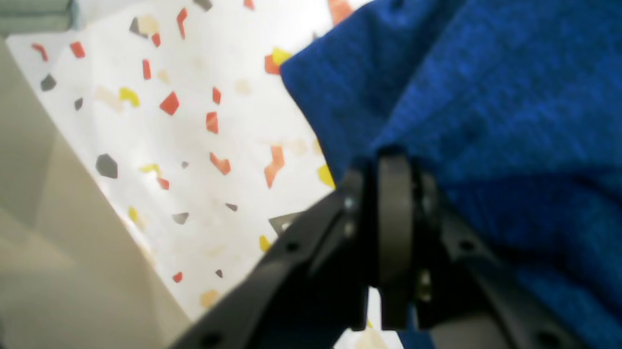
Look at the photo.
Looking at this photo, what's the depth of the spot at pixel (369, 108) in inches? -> Approximately 6 inches
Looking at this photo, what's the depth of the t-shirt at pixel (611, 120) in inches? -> Approximately 4 inches
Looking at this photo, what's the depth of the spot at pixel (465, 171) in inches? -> Approximately 5 inches
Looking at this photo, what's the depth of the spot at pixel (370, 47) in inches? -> Approximately 5 inches
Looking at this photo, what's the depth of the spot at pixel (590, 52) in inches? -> Approximately 4 inches
